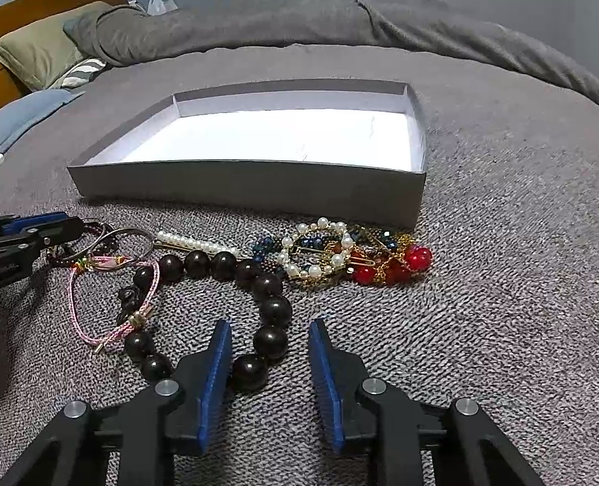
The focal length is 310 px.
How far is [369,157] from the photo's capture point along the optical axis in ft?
0.76

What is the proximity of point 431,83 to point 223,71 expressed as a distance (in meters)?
0.38

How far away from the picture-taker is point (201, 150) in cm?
27.8

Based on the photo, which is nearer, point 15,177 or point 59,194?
point 59,194

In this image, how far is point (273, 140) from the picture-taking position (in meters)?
0.27

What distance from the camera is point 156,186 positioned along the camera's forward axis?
0.20 m

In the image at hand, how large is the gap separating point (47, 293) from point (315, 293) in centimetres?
17.1

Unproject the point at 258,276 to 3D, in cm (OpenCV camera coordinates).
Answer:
(-1.9, 1.5, 14.3)

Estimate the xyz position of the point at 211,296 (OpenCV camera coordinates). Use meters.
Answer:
(-0.043, 0.026, 0.146)

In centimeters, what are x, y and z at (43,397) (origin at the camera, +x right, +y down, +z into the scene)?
(-13.0, 7.9, 10.2)

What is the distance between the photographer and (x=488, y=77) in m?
0.44

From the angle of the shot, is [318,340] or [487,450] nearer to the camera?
[487,450]

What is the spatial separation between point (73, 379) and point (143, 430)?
96 mm

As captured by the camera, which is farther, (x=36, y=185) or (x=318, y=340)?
(x=36, y=185)

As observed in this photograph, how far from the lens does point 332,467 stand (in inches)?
3.55

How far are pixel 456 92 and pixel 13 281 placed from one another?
51.2cm

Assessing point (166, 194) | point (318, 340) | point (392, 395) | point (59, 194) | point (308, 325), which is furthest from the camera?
point (59, 194)

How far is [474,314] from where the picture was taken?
0.406ft

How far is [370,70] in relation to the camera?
44.3cm

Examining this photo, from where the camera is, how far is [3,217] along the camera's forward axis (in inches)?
6.40

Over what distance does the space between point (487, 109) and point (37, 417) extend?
51.2 cm

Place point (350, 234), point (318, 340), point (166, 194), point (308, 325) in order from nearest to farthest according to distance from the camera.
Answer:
point (318, 340) → point (308, 325) → point (350, 234) → point (166, 194)

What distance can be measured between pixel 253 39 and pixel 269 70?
1.021 feet
